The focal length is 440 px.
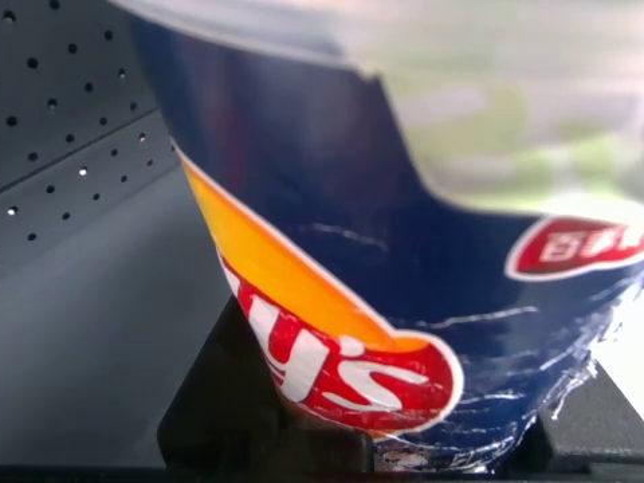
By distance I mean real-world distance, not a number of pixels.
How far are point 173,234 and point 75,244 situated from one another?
5.9 centimetres

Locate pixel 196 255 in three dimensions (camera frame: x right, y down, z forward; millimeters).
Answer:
(-84, 10, 302)

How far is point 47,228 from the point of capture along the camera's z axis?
0.874ft

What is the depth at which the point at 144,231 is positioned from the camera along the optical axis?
30.4 cm

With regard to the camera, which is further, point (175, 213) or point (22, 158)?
point (175, 213)

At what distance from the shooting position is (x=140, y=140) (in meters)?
0.295

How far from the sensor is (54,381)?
0.239 metres

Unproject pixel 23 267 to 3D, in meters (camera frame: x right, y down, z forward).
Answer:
(-0.177, 0.016, 0.267)

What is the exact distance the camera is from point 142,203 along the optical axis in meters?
0.314

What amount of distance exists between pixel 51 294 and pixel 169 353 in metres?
0.079

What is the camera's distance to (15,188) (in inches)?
9.51

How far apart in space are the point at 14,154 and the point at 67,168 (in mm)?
30

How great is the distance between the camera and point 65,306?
263mm

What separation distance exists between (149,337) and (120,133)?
128mm

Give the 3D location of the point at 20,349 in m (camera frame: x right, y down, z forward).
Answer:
(-0.164, 0.059, 0.245)

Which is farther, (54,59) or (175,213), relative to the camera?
(175,213)

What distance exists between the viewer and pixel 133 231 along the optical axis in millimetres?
302

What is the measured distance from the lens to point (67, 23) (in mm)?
228

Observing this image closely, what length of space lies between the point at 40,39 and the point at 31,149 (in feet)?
0.184

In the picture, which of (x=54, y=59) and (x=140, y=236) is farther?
(x=140, y=236)

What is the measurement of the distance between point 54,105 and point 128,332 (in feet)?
0.431
